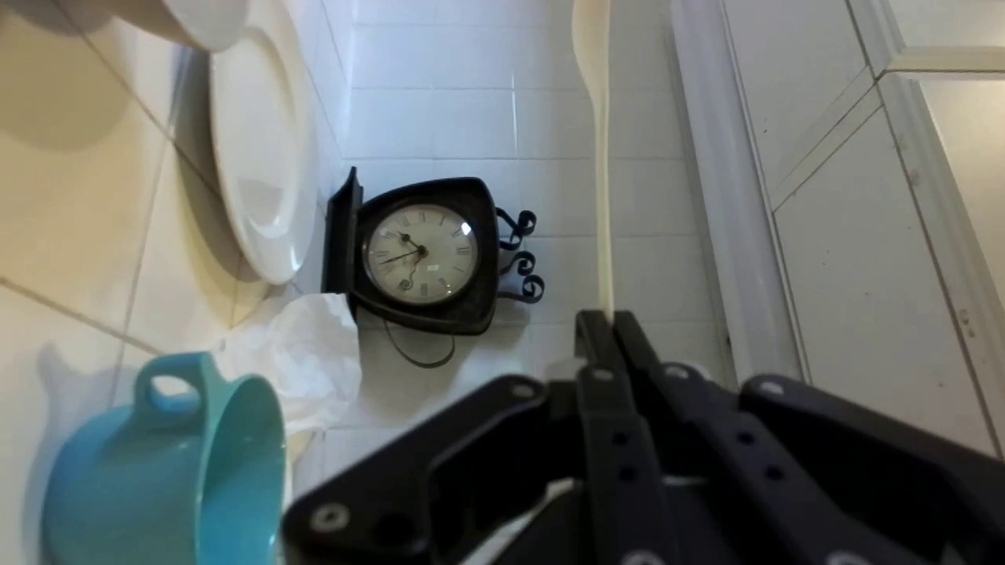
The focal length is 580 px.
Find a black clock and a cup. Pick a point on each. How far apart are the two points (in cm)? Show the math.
Black clock: pixel (424, 255), depth: about 66.9 cm
Cup: pixel (133, 487), depth: about 20.5 cm
Difference in the image plane: about 11.2 cm
Depth difference = 66.9 - 20.5 = 46.4 cm
Total distance = sqrt(difference in the image plane^2 + depth difference^2) = sqrt(11.2^2 + 46.4^2) = 47.7 cm
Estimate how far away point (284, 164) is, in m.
0.462
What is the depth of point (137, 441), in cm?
21.5
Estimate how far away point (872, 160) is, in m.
0.456
